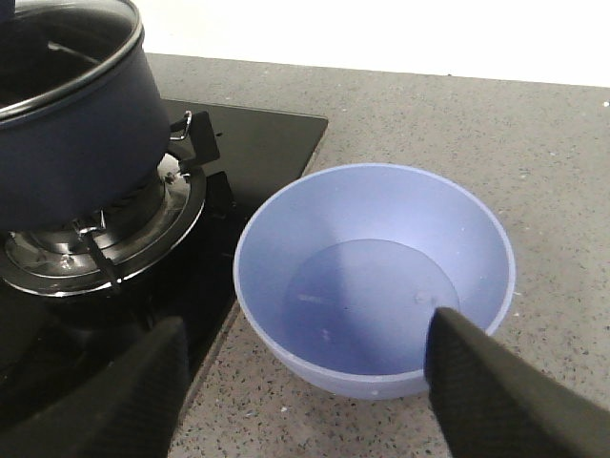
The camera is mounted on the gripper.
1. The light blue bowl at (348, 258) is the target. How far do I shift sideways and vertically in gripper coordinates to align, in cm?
3.0 right, 6.9 down
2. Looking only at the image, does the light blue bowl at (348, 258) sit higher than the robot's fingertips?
yes
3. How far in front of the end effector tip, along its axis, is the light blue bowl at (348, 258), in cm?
19.7
